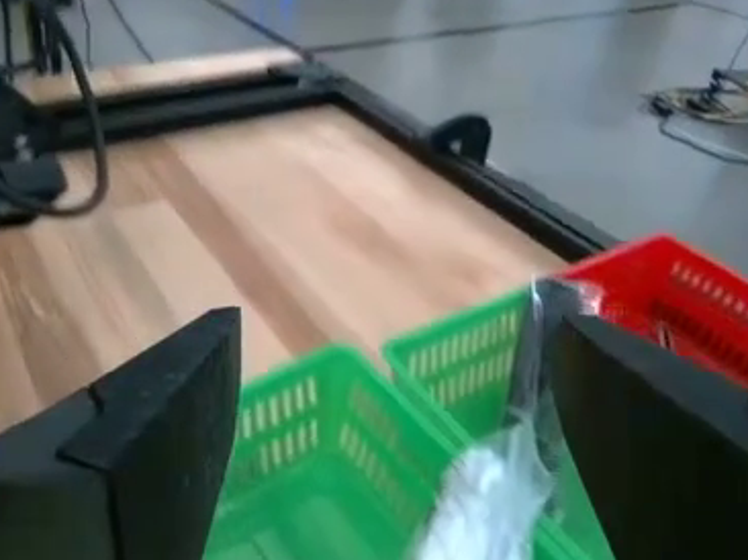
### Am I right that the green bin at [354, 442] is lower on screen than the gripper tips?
yes

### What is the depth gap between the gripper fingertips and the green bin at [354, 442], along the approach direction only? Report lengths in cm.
16.1 centimetres

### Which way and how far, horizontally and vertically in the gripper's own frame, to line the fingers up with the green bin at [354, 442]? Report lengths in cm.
0.2 centimetres to the left, 15.3 centimetres down

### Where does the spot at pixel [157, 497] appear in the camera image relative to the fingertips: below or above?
below

